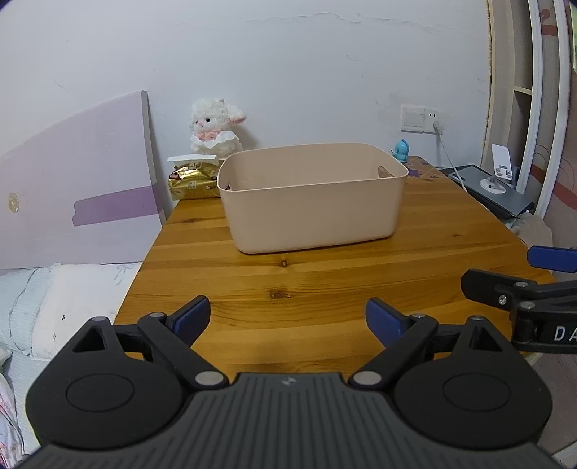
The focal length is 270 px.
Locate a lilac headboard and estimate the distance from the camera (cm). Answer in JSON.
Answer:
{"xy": [79, 188], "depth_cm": 69.3}

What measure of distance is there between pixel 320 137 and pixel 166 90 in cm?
49.8

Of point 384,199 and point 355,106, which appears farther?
point 355,106

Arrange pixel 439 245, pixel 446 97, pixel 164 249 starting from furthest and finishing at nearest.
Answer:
1. pixel 446 97
2. pixel 164 249
3. pixel 439 245

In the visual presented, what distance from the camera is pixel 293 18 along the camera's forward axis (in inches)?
22.72

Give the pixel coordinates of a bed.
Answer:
(54, 307)

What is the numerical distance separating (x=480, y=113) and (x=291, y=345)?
3.356 feet

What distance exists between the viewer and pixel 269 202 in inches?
14.24

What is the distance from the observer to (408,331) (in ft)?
0.273

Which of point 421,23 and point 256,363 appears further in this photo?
point 421,23

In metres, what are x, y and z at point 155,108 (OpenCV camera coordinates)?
(-0.409, -0.389, 0.685)

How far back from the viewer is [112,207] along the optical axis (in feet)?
2.396

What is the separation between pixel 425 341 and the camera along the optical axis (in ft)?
0.252

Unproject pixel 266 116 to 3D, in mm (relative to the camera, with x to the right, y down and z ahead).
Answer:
(-69, -352, 742)

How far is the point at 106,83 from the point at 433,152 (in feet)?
3.708

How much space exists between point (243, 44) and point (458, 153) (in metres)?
0.826

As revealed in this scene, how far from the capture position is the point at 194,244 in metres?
0.467

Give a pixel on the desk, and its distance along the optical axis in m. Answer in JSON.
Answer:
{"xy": [325, 289], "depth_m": 0.358}

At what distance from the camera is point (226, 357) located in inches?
10.82

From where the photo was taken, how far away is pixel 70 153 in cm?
64.5
